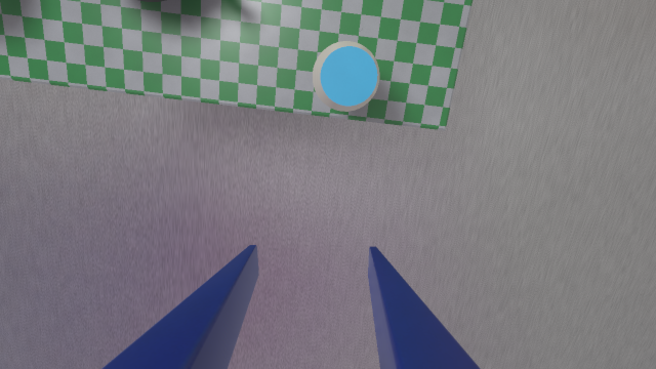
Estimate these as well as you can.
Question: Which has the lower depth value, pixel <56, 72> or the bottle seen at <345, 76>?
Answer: bottle seen at <345, 76>

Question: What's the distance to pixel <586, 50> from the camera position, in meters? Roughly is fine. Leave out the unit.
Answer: 1.09

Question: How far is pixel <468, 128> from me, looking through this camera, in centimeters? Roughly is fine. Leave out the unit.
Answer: 116

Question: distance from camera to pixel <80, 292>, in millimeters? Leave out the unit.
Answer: 1356

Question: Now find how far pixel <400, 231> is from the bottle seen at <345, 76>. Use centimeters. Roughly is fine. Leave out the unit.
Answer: 114

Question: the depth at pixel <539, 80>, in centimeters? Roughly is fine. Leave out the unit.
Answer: 112

